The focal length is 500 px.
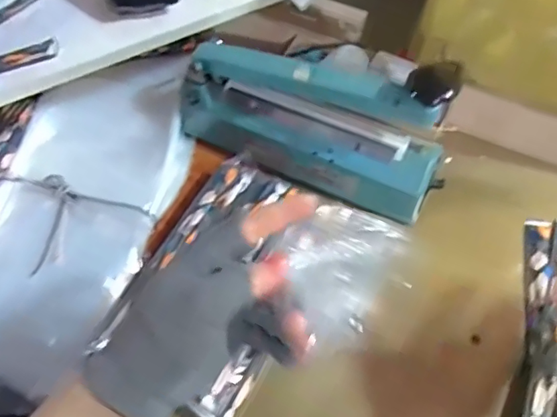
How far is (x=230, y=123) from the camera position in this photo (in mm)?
597

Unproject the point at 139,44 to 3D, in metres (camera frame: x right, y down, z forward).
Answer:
(-0.162, -0.189, 0.562)

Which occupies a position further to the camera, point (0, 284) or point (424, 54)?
point (424, 54)

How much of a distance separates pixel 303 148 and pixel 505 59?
0.748 ft

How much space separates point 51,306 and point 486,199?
49.5 centimetres

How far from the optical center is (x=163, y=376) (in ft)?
0.887

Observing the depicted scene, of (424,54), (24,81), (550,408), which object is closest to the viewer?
(550,408)

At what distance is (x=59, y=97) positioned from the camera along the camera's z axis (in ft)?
1.975

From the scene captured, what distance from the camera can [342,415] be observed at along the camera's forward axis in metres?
0.480

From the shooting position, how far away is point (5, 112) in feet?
1.947

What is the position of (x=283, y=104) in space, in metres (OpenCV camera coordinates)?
(0.004, -0.116, 0.552)

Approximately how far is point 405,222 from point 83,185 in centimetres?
39.2

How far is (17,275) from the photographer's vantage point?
0.515 metres

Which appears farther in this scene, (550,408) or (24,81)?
(24,81)

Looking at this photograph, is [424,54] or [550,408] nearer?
[550,408]

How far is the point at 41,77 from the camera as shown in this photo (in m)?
0.528

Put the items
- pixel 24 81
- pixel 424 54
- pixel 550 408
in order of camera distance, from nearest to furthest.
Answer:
pixel 550 408, pixel 24 81, pixel 424 54

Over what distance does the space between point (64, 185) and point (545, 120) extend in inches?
21.97

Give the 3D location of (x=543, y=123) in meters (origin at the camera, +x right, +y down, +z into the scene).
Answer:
(0.303, -0.099, 0.596)

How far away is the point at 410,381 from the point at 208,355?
0.887 feet

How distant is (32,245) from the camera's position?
53.1 centimetres

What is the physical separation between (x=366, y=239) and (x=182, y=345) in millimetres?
152

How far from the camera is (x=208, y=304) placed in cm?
28.2
